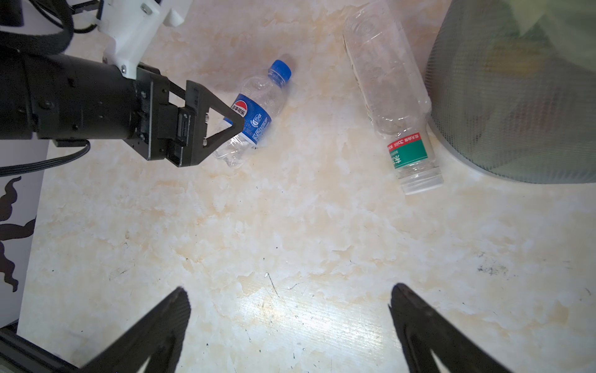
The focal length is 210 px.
Input: Report x, y, z in centimetres for the white bottle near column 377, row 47, relative to the camera, with axes x forward, y right, z down.
Output: (23.1, 9.8, -13.4)
